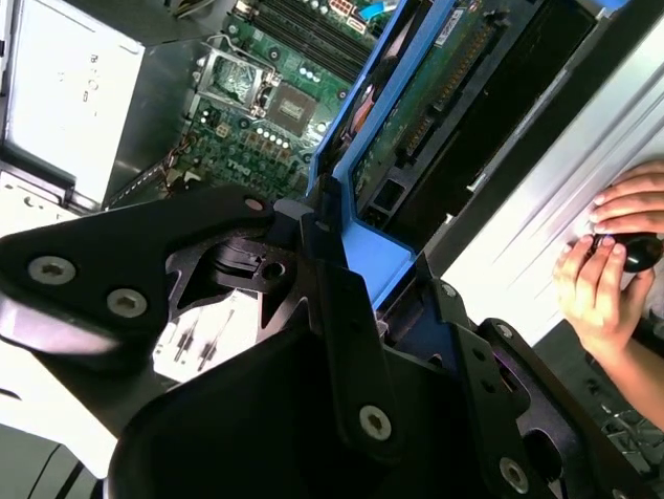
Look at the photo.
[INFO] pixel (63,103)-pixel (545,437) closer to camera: pixel (545,437)
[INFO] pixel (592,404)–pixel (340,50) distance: 194 centimetres
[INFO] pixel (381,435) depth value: 6 centimetres
